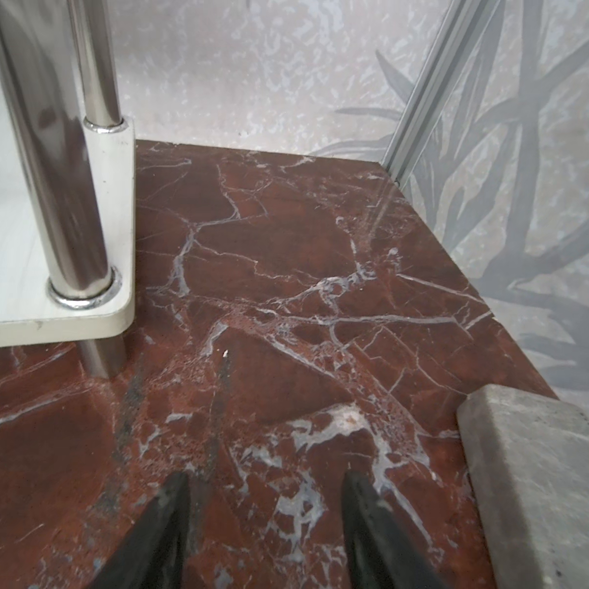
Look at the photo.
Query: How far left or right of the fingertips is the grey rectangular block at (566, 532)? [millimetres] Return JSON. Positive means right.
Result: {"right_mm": 141}
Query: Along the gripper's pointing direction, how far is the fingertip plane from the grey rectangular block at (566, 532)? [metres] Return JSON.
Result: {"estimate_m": 0.031}
